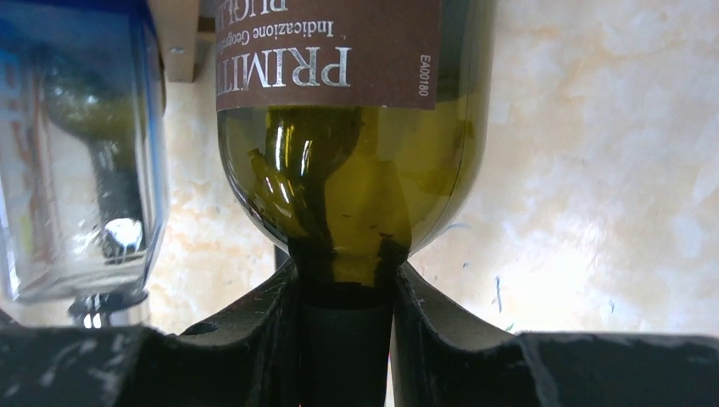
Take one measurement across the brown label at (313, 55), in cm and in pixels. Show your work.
Physical size ≈ 6.0 cm
Endpoints: (217, 55), (437, 55)
Size in the image = 437 - 217 = 220 px
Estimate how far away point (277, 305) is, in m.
0.089
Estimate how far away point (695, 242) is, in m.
0.206
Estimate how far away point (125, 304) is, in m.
0.178
